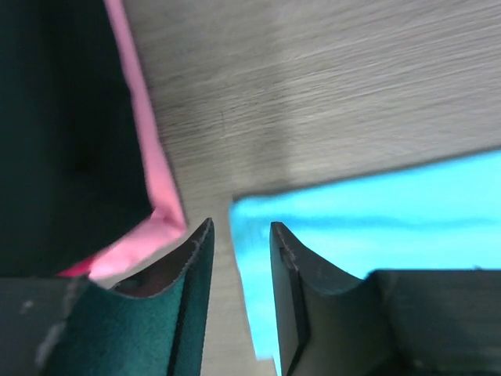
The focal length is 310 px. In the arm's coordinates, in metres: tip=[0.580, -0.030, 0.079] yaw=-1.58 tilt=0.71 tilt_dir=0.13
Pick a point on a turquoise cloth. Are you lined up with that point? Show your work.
Turquoise cloth: pixel (432, 215)
Spot straight below the gripper: (255, 201)
Gap right in the picture ≈ 0.113 m
Gap up in the picture ≈ -0.006 m
Picture right, in the arm's axes = (cos(yaw), sin(yaw)) = (cos(-1.58), sin(-1.58)) = (-0.009, -1.000)
Picture up, in the arm's axes = (-sin(yaw), cos(yaw)) = (1.000, -0.009)
Move = gap right * picture right + gap up * picture up = 0.113 * (-0.009, -1.000) + (-0.006) * (1.000, -0.009) = (-0.007, -0.113) m
Goal = tip + move = (0.580, -0.030) + (-0.007, -0.113) = (0.573, -0.143) m
Distance to move = sqrt((-0.007)^2 + (-0.113)^2) = 0.113 m
Lined up (within 0.02 m)? 0.113 >= 0.02, so no
